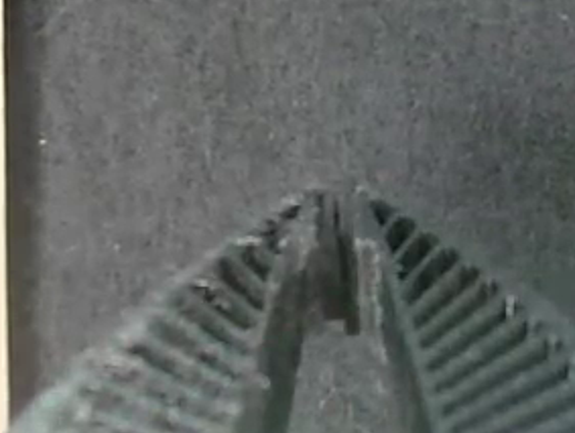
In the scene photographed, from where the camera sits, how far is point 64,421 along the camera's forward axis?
9.5 centimetres

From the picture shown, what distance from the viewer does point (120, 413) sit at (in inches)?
3.75

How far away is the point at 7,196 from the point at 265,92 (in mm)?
46

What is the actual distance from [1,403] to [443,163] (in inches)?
3.23

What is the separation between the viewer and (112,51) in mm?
159

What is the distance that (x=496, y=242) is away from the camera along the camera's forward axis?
0.502ft

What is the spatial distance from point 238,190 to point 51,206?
1.23 inches

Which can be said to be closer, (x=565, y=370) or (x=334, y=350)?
(x=565, y=370)

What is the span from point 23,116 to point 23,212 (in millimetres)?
16

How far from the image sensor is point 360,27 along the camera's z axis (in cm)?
15.2

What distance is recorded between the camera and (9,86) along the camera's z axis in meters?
0.16

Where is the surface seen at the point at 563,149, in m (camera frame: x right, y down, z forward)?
(0.046, -0.011, 0.150)

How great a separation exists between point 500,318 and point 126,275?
0.255 feet

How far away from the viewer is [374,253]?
0.380 ft

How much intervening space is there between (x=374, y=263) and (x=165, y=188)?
0.180 feet

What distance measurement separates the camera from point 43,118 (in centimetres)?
16.2

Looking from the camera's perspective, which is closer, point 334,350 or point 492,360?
point 492,360

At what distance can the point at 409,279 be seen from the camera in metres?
0.11

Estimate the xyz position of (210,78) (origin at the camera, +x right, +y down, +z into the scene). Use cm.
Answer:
(-1.3, -2.3, 15.7)

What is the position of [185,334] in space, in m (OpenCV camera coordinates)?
(-0.011, 0.012, 0.103)
